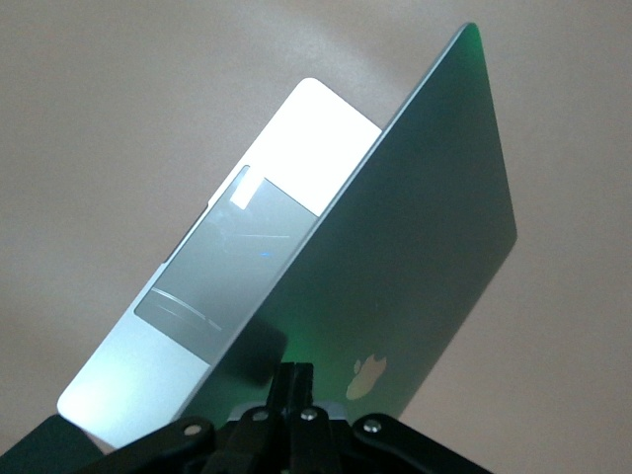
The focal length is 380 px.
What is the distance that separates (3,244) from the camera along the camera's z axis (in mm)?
268

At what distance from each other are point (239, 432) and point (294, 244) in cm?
18.8

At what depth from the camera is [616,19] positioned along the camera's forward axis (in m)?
0.330

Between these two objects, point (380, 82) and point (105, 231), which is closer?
point (105, 231)

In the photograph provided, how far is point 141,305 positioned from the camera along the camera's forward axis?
0.896 ft

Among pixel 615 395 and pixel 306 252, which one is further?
pixel 615 395

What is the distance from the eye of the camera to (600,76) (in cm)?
32.7

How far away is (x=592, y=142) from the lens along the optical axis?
1.064 feet

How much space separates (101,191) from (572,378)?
0.402 metres

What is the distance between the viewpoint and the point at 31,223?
0.270 m

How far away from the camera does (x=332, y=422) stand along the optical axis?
0.400ft

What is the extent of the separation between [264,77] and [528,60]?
0.728 feet

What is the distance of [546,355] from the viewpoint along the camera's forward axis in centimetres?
31.5

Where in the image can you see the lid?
(416, 266)

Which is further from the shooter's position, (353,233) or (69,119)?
(69,119)

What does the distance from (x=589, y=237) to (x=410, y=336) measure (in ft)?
0.658

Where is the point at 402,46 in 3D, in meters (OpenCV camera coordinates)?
(0.067, -0.156, 0.306)

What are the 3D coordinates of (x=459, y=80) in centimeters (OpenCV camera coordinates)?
(5.6, -6.4, 15.2)
